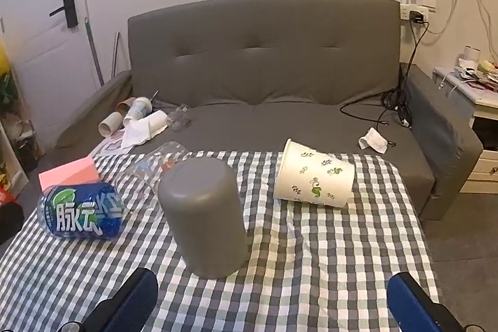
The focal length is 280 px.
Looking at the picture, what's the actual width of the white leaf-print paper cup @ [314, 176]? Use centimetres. 5.6 centimetres
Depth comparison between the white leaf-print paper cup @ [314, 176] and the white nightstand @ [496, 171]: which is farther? the white nightstand
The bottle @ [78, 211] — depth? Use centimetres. 26.2 centimetres
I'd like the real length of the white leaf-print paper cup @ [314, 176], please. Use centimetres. 8.3 centimetres
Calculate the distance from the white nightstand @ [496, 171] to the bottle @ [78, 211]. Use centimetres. 141.0 centimetres
